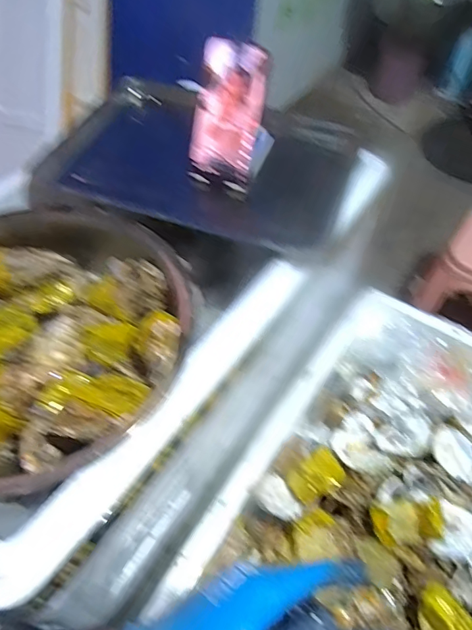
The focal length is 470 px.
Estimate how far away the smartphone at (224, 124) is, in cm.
58.8
